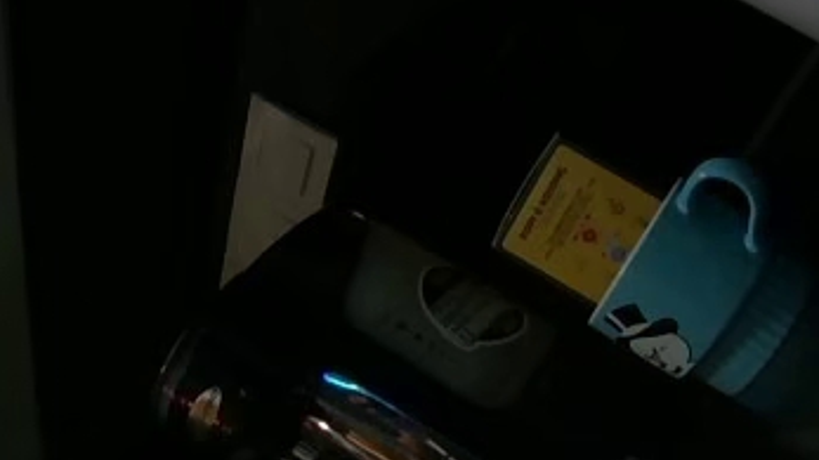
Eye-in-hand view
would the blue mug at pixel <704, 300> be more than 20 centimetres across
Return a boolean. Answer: false
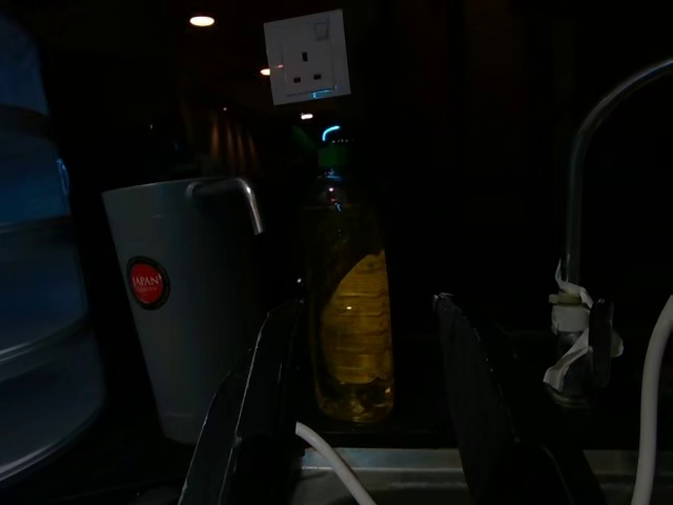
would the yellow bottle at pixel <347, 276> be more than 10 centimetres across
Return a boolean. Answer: false
